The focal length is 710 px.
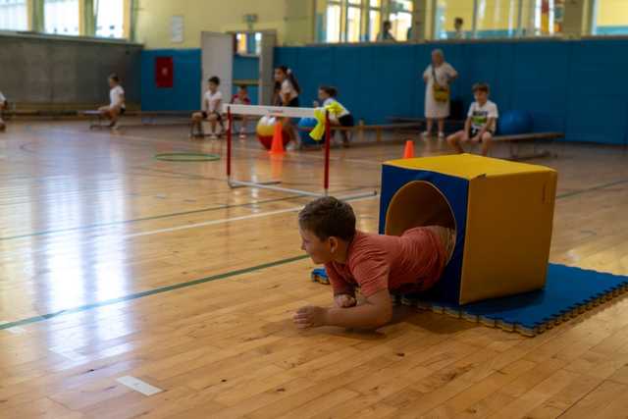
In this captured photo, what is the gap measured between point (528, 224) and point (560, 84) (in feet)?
38.9

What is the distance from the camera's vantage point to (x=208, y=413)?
233 cm

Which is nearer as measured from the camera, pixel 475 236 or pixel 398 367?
pixel 398 367

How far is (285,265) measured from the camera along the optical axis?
4316 millimetres

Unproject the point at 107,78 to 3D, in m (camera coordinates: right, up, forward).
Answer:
(-6.07, 3.84, 20.80)

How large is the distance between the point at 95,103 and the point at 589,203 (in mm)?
16618

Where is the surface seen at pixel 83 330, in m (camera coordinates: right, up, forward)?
(-1.00, -0.53, 3.08)

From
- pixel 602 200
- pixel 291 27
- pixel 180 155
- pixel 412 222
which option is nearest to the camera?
pixel 412 222

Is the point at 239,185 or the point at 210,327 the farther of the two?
the point at 239,185

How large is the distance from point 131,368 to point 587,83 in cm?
1337

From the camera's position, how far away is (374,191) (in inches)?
289

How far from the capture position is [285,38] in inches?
743

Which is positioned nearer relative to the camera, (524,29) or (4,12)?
(524,29)

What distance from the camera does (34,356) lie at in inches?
109

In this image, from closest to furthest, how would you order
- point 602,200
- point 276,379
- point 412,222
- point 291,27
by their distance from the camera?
point 276,379 → point 412,222 → point 602,200 → point 291,27

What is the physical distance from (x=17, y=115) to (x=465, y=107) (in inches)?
439

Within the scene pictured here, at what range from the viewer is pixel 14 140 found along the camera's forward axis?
39.8ft

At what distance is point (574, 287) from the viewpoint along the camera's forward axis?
3791mm

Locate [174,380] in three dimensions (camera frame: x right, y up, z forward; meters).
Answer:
(-0.51, -0.63, 2.59)

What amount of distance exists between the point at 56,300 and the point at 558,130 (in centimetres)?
1294

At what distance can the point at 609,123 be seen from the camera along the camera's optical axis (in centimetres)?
1395

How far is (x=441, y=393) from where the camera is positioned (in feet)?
8.34

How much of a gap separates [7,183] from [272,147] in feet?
15.7
